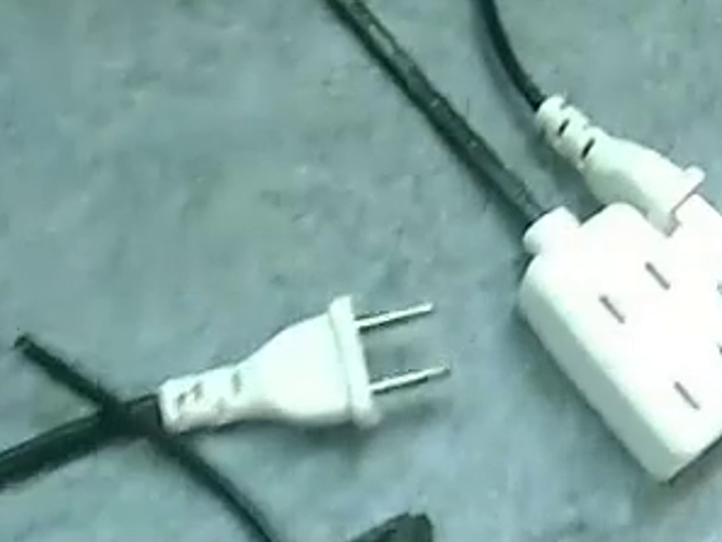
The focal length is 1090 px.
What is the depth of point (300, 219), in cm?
23.0
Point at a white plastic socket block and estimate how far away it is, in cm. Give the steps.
Pixel: (618, 300)
Endpoints: (569, 378), (705, 268)
Apparent size = √((705 − 569)² + (378 − 268)²) = 175 px
Actual size ≈ 3.6 cm
Distance = focal length × actual size / apparent size = 1090 × 3.6 / 175 = 22.4 cm
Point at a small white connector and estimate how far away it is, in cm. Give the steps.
Pixel: (309, 377)
Endpoints: (300, 323), (303, 425)
Apparent size = √((303 − 300)² + (425 − 323)²) = 102 px
Actual size ≈ 2.0 cm
Distance = focal length × actual size / apparent size = 1090 × 2.0 / 102 = 21.4 cm
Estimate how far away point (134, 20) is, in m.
0.238
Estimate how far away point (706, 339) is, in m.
0.217
